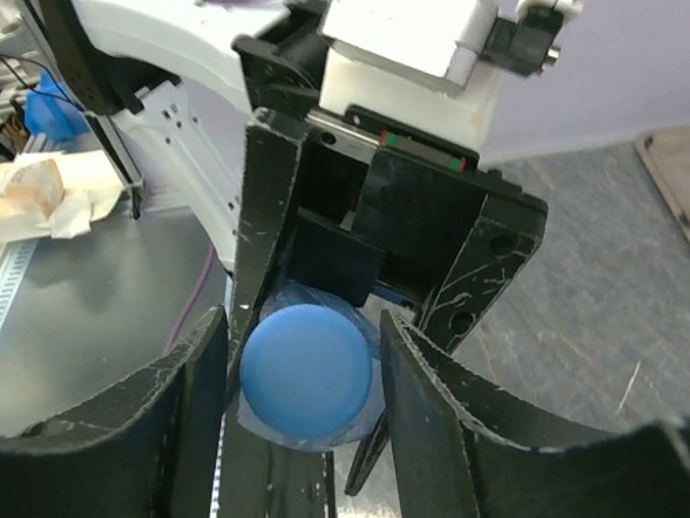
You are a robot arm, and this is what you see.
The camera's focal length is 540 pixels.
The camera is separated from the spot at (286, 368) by 12.9 cm.
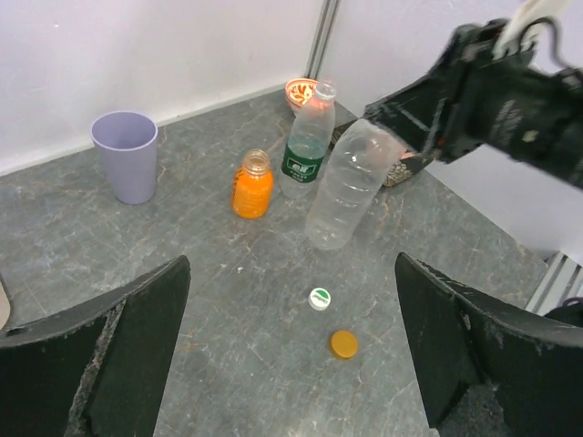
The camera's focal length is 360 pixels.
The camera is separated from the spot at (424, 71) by 76.9 cm.
